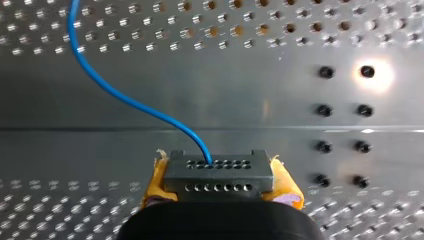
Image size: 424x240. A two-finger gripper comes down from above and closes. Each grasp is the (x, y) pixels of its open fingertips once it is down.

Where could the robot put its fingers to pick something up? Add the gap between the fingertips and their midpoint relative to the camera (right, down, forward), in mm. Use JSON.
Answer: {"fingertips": [[112, 106], [121, 67]], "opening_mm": 27, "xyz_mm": [-64, -27, 200]}

